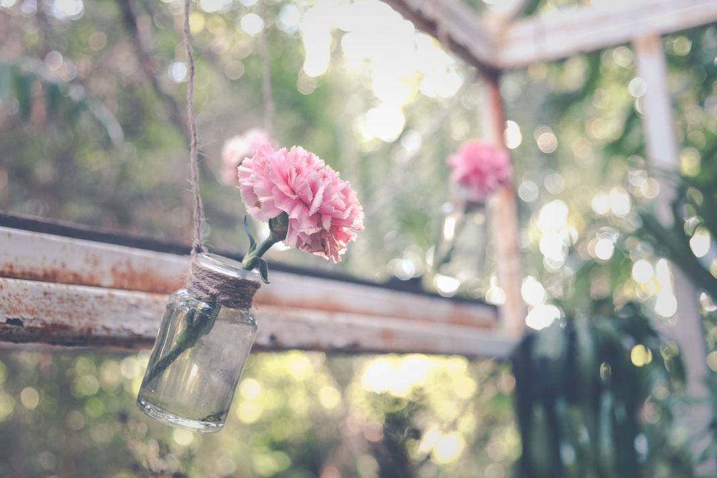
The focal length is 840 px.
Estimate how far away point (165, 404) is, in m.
0.441
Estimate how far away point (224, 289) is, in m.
0.445
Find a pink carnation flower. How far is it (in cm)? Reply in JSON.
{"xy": [303, 199], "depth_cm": 42.9}
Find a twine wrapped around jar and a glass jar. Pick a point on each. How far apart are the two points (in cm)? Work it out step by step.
Twine wrapped around jar: pixel (219, 284), depth: about 44.4 cm
Glass jar: pixel (198, 355), depth: about 44.8 cm
Offset across the image: about 4.0 cm
Depth offset = 44.8 - 44.4 = 0.4 cm
Total distance = sqrt(offset across the image^2 + depth offset^2) = sqrt(4.0^2 + 0.4^2) = 4.0 cm
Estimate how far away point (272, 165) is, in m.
0.430
